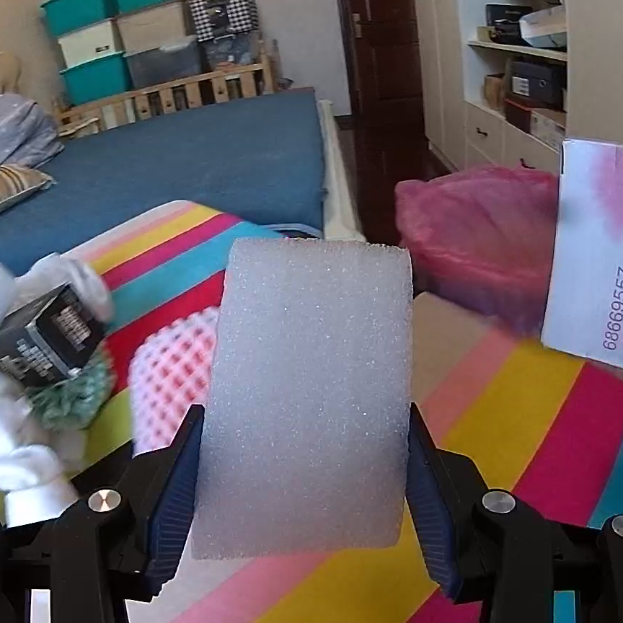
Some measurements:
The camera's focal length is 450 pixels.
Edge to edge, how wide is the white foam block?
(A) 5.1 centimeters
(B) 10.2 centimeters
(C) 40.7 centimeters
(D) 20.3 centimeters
(A)
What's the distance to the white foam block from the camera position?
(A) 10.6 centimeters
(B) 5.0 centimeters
(A)
